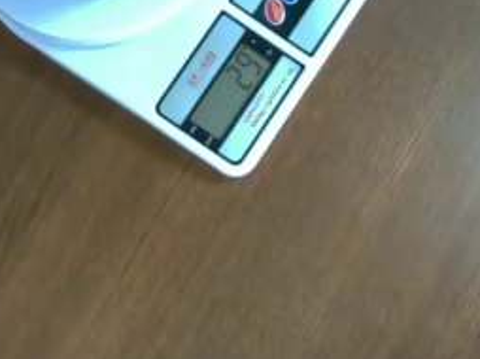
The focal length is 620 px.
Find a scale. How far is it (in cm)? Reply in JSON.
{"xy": [201, 44], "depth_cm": 33.6}
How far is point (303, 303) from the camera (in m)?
0.333
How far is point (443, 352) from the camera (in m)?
0.326
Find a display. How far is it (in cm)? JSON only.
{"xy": [246, 67], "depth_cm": 33.6}
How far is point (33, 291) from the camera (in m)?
0.341
